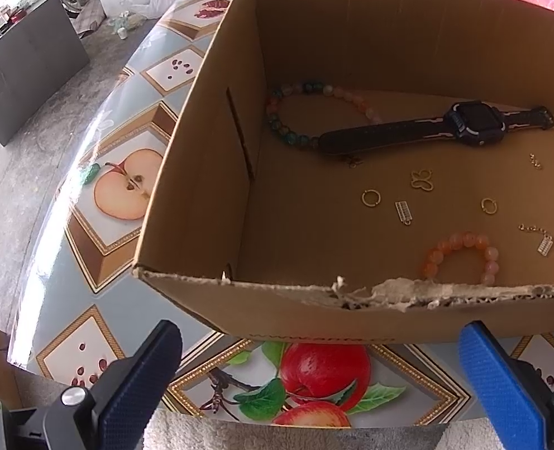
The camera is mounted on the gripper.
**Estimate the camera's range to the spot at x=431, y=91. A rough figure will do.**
Along the camera's viewing axis, the spot at x=431, y=91 is 0.27 m out.

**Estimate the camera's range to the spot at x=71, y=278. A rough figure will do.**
Along the camera's viewing axis, the spot at x=71, y=278 is 0.23 m out.

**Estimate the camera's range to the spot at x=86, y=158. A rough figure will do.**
Along the camera's viewing axis, the spot at x=86, y=158 is 0.29 m out.

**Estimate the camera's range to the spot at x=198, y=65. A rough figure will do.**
Along the camera's viewing axis, the spot at x=198, y=65 is 0.34 m out.

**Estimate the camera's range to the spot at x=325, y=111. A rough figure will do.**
Along the camera's viewing axis, the spot at x=325, y=111 is 0.28 m out.

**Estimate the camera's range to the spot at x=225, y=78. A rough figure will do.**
Along the camera's viewing axis, the spot at x=225, y=78 is 0.18 m out.

